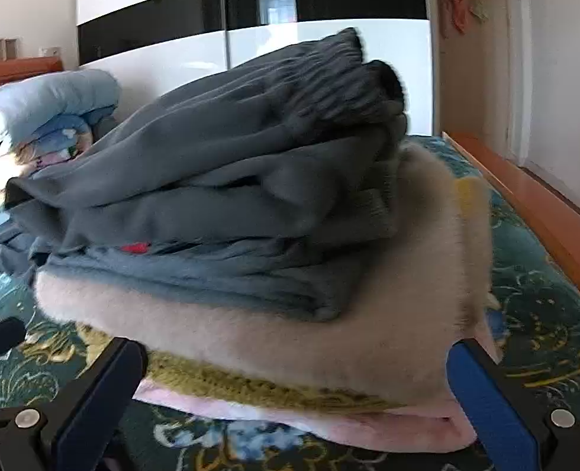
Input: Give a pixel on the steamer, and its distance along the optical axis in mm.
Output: Not in frame
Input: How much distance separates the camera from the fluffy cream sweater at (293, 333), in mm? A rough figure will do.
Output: About 170 mm
